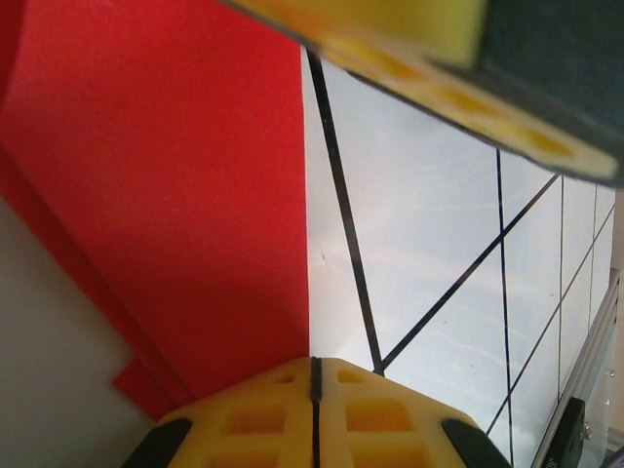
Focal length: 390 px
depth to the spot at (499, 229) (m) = 0.177
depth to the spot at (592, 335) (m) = 0.389
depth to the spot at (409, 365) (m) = 0.134
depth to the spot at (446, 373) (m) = 0.155
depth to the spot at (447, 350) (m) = 0.153
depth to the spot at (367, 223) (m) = 0.107
